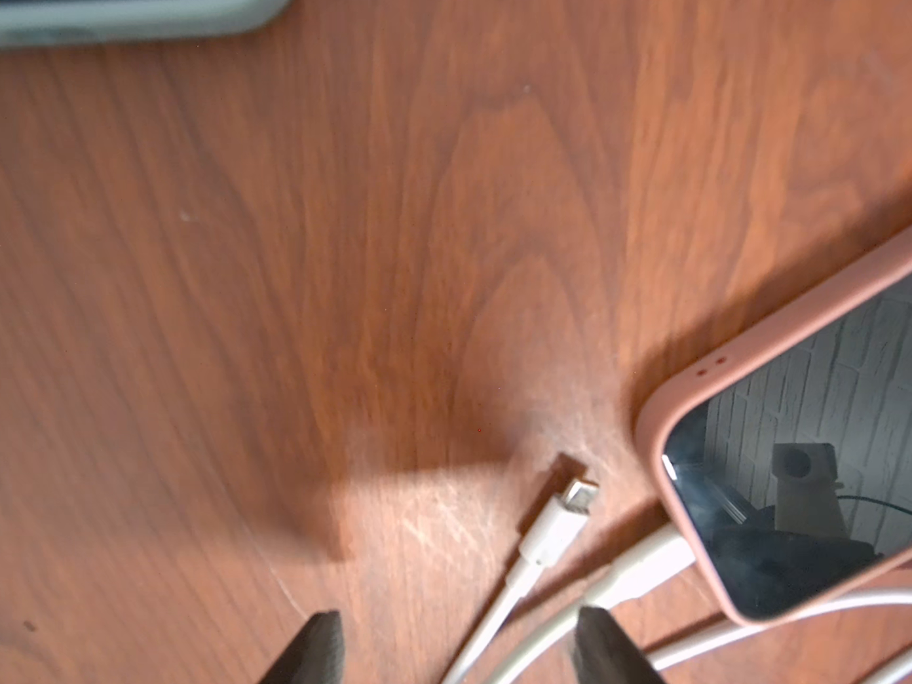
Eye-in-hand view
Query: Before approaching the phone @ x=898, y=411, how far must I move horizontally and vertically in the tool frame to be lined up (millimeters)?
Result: To center the phone @ x=898, y=411 on the tool axis, the gripper moves 101mm right and 34mm up.
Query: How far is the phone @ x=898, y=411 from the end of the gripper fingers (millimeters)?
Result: From the fingertips, the distance to the phone @ x=898, y=411 comes to 110mm.
